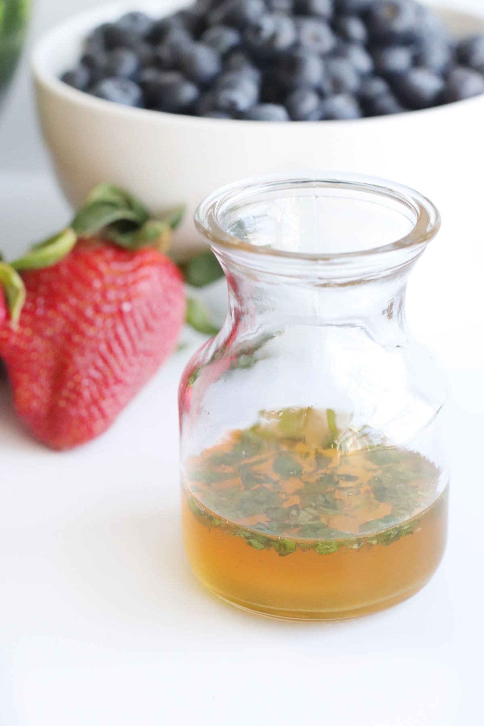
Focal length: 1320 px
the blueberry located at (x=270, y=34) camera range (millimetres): 385
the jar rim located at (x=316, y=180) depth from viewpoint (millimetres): 291
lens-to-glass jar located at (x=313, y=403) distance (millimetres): 279
